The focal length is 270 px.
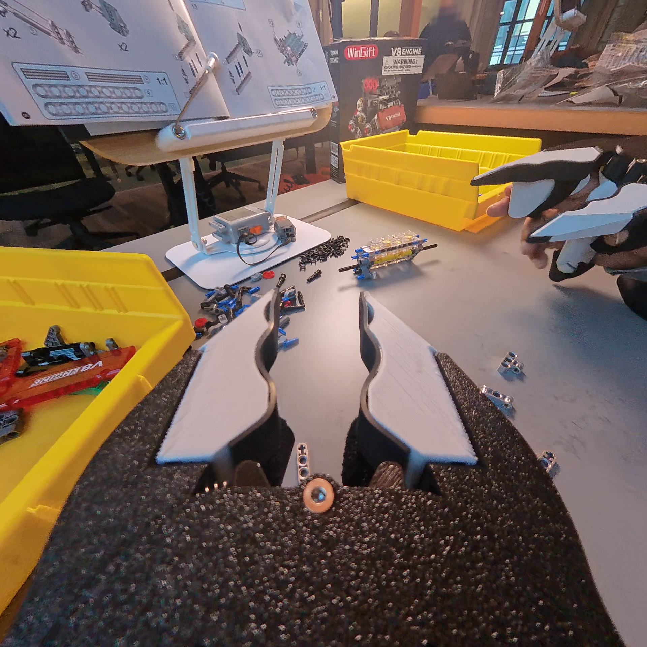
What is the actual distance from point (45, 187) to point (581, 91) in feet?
10.153

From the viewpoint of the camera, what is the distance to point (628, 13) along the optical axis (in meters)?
3.914

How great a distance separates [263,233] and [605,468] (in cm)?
45.2

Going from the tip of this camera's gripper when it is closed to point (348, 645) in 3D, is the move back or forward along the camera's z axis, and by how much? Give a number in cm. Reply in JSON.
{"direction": "back", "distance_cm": 11.6}

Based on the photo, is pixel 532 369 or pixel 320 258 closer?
pixel 532 369

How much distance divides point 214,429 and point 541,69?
0.892m

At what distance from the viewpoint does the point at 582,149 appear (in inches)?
9.50

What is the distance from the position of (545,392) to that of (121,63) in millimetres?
418

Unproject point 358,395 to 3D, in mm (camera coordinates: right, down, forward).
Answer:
(29, 59, 224)

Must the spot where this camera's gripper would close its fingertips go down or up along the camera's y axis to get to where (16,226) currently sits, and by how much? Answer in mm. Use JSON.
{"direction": "up", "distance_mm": 799}

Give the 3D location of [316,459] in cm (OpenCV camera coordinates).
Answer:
(-0.5, 9.3, 18.6)

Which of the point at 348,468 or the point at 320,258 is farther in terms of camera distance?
the point at 320,258

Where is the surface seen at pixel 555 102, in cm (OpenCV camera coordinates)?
(49.0, -46.8, 57.4)

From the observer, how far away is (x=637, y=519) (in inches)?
6.10

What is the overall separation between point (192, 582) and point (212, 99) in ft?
1.161

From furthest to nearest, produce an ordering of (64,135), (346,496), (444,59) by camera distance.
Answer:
(444,59), (64,135), (346,496)

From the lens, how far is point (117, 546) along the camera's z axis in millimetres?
48

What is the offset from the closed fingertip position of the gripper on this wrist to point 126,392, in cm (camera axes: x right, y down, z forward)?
(-12.6, 5.9, 2.1)

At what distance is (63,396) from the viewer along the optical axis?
0.224 metres

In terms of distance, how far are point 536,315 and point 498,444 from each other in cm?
29.1

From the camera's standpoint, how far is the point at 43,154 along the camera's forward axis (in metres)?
1.553

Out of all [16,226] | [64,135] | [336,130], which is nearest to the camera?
[64,135]

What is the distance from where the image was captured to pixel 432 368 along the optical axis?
0.088 m

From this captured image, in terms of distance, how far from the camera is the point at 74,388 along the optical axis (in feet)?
0.699

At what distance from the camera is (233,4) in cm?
27.9

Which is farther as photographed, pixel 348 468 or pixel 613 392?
pixel 613 392

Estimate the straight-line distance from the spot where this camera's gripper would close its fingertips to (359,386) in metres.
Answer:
0.107
